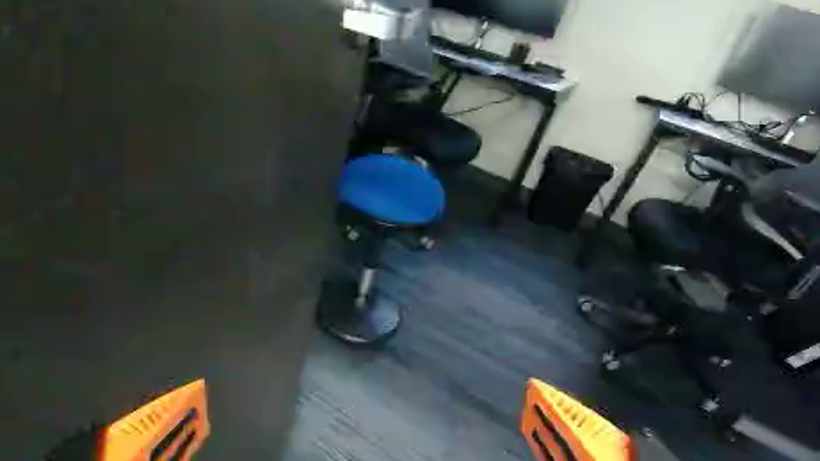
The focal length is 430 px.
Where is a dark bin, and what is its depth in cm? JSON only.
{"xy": [570, 184], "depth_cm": 242.5}
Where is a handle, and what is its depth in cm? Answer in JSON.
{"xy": [381, 20], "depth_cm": 42.1}
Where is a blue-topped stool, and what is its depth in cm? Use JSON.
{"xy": [392, 187], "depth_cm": 120.2}
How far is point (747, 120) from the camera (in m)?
2.055
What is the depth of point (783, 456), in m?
1.441
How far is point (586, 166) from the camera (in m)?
2.382
